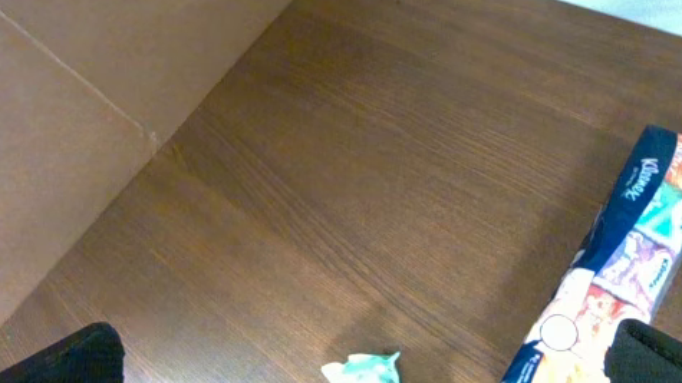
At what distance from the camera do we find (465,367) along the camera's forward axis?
1.323 feet

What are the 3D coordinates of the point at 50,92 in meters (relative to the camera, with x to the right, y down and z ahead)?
(-0.293, -0.101, 0.496)

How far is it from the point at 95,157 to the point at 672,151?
0.60m

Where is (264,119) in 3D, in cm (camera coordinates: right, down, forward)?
(-9.4, -9.0, 59.6)

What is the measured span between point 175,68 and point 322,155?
0.22 metres

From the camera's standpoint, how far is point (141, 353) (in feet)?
0.30

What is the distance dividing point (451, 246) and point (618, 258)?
0.15 meters

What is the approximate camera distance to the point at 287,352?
18.10 inches

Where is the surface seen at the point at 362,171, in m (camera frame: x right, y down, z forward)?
(0.025, -0.022, 0.521)

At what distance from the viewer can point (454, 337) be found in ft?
1.37

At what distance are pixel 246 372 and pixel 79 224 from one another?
291 millimetres

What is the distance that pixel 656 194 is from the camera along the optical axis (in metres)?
0.36

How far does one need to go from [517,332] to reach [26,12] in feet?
1.74

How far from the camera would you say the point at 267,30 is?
0.67m

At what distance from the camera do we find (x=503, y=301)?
41.7 centimetres

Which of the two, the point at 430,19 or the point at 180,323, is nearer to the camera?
the point at 180,323

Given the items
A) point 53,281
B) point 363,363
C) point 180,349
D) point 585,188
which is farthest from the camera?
point 53,281

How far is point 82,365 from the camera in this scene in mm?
77

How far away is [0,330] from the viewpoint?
1.889ft

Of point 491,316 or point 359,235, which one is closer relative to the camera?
point 491,316

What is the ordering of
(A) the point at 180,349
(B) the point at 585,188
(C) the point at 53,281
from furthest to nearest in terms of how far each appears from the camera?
(C) the point at 53,281 → (A) the point at 180,349 → (B) the point at 585,188

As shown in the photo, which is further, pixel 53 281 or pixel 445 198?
pixel 53 281

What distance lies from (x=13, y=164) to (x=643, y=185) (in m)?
0.60
